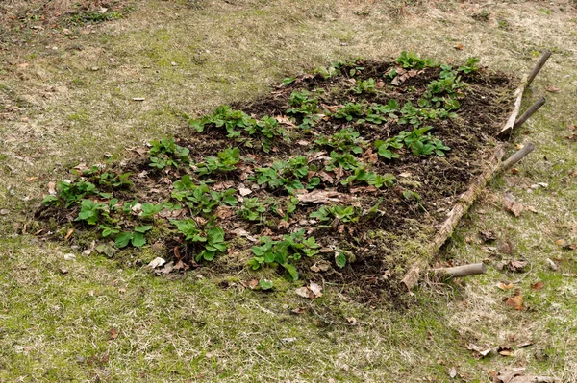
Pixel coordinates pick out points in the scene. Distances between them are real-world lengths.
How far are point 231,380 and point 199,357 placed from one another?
26cm

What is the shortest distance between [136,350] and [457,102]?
4.87m

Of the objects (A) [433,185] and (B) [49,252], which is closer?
(B) [49,252]

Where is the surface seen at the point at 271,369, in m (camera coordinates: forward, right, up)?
(3.21, -0.10, -1.09)

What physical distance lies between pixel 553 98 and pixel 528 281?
13.4 feet

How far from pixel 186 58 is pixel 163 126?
6.15ft

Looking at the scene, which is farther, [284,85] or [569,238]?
[284,85]

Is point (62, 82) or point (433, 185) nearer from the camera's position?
point (433, 185)

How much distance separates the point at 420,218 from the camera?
4.51 m

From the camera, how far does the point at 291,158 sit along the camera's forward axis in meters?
5.18

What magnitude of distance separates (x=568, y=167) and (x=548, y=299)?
2390 millimetres

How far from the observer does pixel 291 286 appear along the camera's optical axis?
12.4 ft

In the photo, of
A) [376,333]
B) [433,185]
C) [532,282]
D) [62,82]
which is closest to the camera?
[376,333]

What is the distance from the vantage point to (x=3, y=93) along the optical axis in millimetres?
5898

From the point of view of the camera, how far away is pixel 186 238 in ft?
13.0

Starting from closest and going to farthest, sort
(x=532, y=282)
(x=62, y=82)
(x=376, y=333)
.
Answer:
(x=376, y=333) < (x=532, y=282) < (x=62, y=82)

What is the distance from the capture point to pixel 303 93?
6.59 meters

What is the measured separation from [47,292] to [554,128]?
6.04 m

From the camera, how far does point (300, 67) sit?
24.9 feet

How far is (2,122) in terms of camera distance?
543 centimetres

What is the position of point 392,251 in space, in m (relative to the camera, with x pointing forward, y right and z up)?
(4.08, 0.81, -0.46)

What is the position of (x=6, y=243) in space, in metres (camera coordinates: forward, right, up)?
(3.98, -2.15, -0.40)

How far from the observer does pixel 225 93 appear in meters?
6.71
